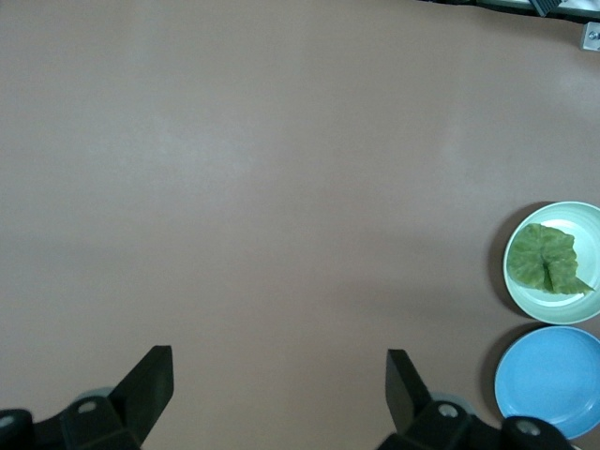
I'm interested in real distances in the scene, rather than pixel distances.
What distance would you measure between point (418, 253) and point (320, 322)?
19.8cm

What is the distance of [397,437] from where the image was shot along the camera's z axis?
8.9 centimetres

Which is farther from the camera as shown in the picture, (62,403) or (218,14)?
(62,403)

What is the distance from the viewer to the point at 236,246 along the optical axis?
1.952 feet

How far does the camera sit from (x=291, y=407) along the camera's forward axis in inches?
24.31

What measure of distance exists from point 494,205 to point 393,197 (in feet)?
0.55

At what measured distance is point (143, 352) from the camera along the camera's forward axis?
610mm

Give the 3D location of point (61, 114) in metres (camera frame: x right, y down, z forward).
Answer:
(-0.388, -0.184, 0.578)

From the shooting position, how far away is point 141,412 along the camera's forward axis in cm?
12.3

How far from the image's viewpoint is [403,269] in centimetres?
59.9

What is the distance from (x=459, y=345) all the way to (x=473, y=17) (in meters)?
0.53

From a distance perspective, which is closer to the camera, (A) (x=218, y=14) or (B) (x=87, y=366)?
(A) (x=218, y=14)

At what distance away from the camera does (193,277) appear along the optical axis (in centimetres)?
59.9

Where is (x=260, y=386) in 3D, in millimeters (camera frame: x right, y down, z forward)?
(-73, 268, 614)

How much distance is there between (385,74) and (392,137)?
0.325 feet

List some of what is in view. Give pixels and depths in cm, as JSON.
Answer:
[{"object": "mint green plate", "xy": [525, 293], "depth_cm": 59.2}, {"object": "lettuce", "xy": [546, 262], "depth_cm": 58.3}, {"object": "blue plate", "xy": [553, 380], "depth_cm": 60.9}]

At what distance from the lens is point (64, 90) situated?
575mm
